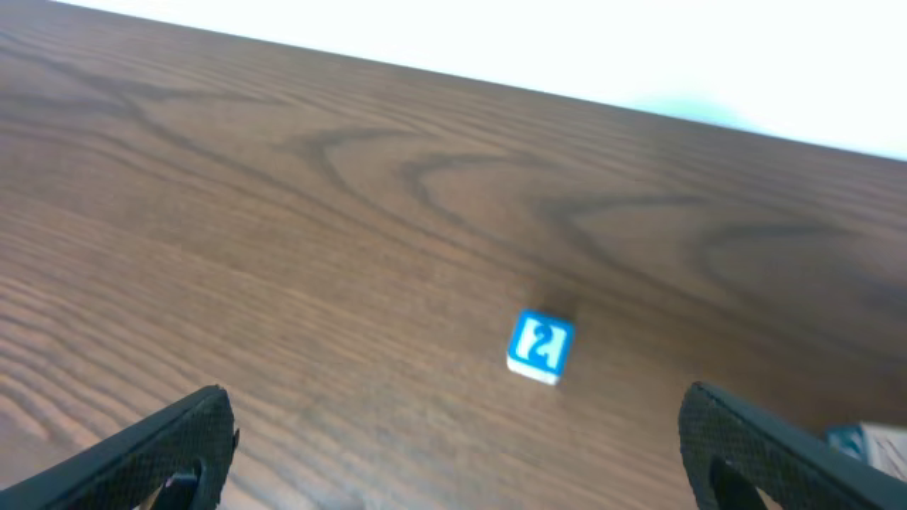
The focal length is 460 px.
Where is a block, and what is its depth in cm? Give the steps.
Position in the image: (543, 333)
Edge pixels: (511, 338), (567, 355)
Size in pixels = √((567 − 511)² + (355 − 338)²) = 59 px
Physical size ≈ 3.1 cm
Distance from the camera = focal length × physical size ÷ size in pixels = 460 × 3.1 ÷ 59 = 24.2 cm
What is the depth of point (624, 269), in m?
0.294
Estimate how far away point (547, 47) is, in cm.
33.6
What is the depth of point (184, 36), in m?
0.441
